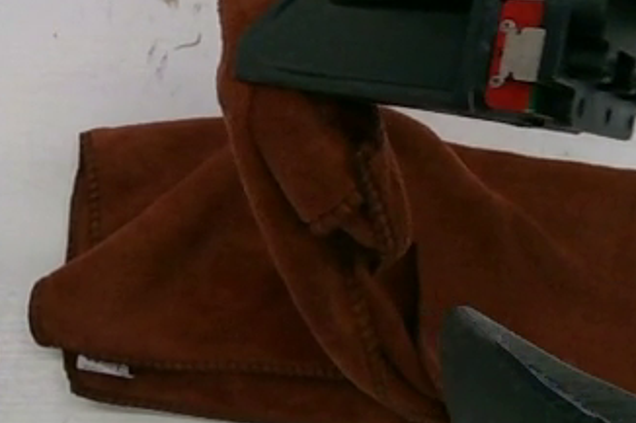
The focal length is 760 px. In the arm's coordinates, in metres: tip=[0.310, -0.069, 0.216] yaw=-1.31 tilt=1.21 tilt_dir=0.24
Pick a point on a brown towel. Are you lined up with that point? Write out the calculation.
Brown towel: at (276, 209)
Spot straight below the gripper: (210, 415)
Gap right in the image ≈ 0.017 m
Gap up in the image ≈ 0.045 m
Image right, in the arm's axes = (cos(yaw), sin(yaw)) = (cos(-1.31), sin(-1.31)) = (0.258, -0.966)
Image up, in the arm's axes = (-sin(yaw), cos(yaw)) = (0.966, 0.258)
Move = gap right × image right + gap up × image up = 0.017 × (0.258, -0.966) + 0.045 × (0.966, 0.258) = (0.048, -0.005) m
Target = tip + move = (0.310, -0.069) + (0.048, -0.005) = (0.358, -0.074) m
Distance to move = √(0.048² + (-0.005)²) = 0.048 m
Lined up (within 0.02 m)? 0.048 ≥ 0.02, so no
